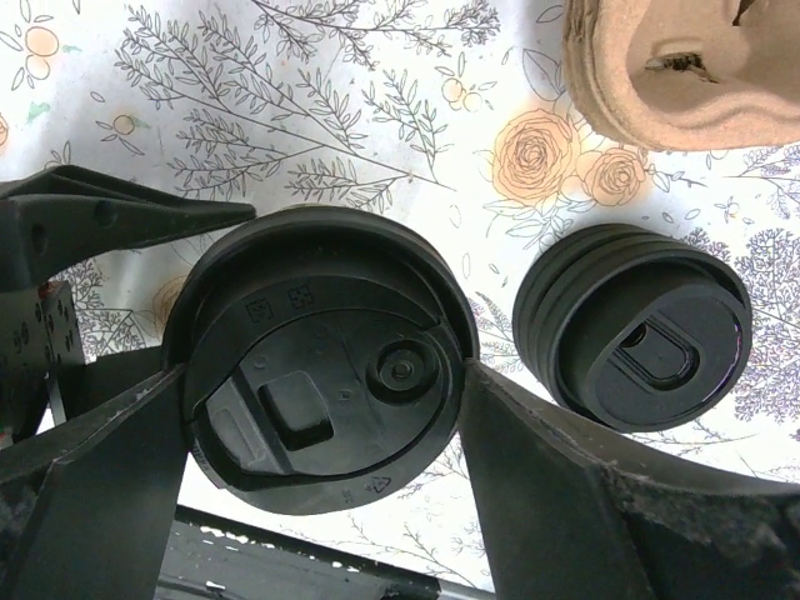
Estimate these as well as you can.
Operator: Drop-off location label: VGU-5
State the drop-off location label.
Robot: VGU-5
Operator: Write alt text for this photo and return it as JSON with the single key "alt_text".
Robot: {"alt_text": "Black gripper fingers around a round black plastic lid, with a second black lid and a brown molded tray on a floral surface"}
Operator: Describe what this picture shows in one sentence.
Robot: A black gripper is positioned around a round black lid above a white floral-patterned surface, with a smaller-looking black lid and part of a brown molded cardboard tray to the right.
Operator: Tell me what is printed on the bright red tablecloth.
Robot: The tablecloth is white rather than bright red, and it is printed with flowers, leaves and branches.
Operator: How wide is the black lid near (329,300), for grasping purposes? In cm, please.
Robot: 7.7 cm.
